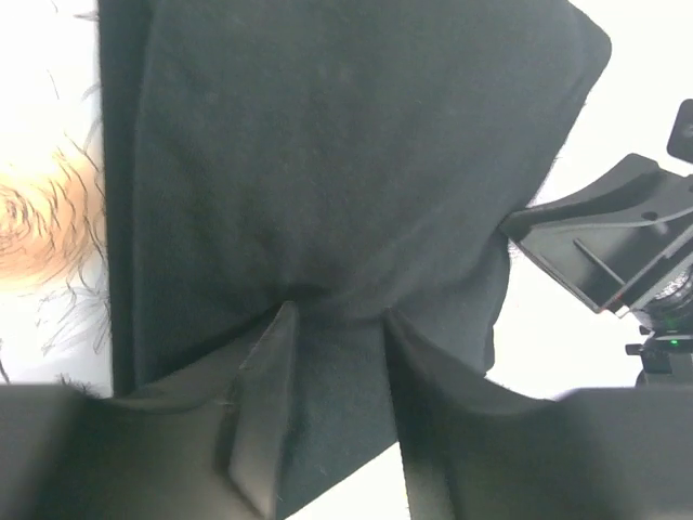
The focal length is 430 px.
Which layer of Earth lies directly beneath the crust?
the mantle

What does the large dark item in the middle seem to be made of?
It seems to be made of soft fabric.

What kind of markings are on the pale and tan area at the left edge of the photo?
thin, dark, curly lines

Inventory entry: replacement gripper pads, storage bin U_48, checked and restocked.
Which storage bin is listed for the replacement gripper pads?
The replacement gripper pads are listed in storage bin U_48.

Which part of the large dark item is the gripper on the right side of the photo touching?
its right edge

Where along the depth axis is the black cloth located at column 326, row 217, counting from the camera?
15.4 centimeters.

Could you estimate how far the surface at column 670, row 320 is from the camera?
31.7 centimeters.

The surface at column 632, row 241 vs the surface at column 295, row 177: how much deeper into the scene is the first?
12.2 centimeters.

